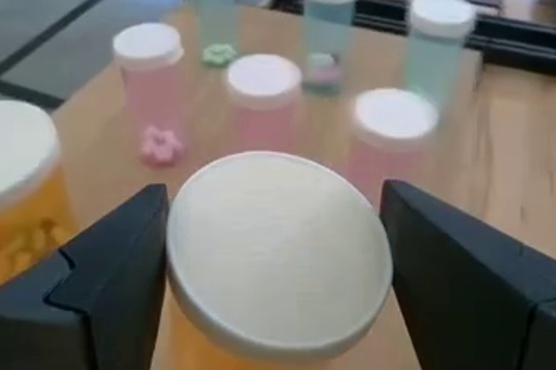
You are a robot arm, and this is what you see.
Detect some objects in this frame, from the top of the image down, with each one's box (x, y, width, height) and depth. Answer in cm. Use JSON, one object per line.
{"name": "pink pill bottle", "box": [113, 24, 74, 143], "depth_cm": 20.0}
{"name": "green flower", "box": [201, 43, 37, 24], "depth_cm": 29.8}
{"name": "pink pill bottle", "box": [225, 54, 77, 99], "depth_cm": 17.9}
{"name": "pink flower", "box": [308, 65, 32, 20], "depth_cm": 27.2}
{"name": "pink pill bottle", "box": [347, 88, 92, 119], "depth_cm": 16.2}
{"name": "pink flower", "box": [141, 126, 43, 40], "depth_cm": 23.4}

